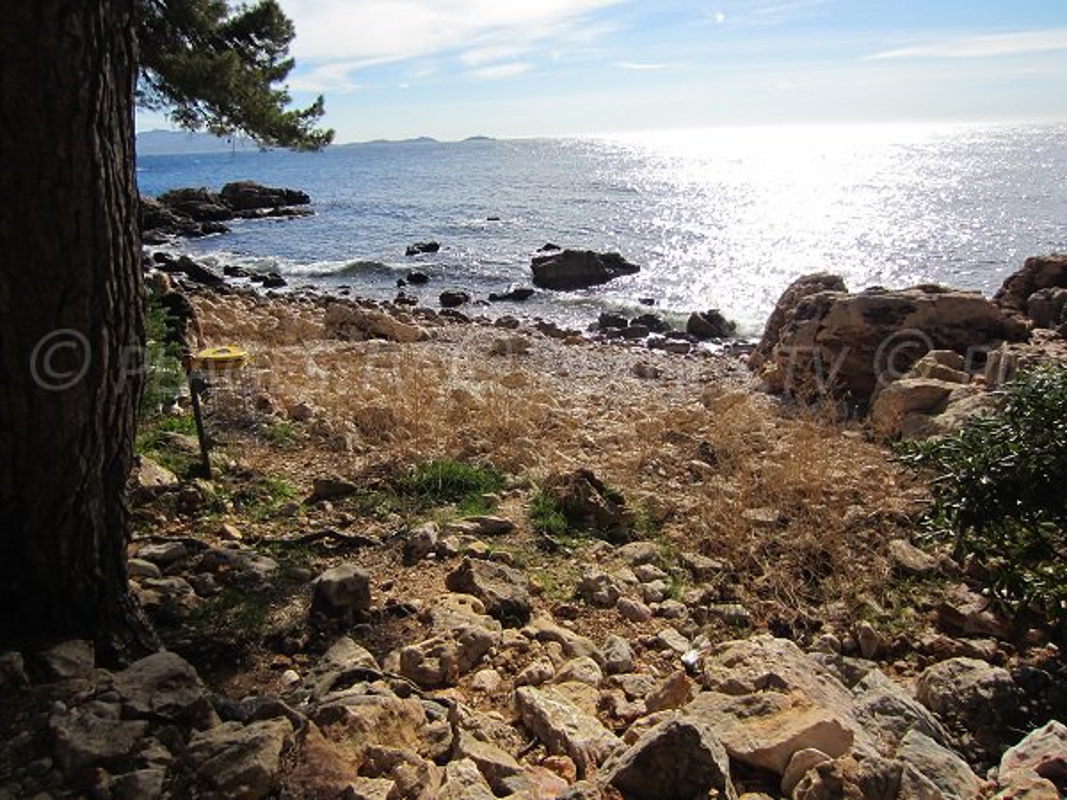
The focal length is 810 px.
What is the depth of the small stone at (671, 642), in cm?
439.8
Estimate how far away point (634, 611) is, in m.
4.73
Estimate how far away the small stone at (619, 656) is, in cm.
411.3
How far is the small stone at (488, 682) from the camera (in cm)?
370.6
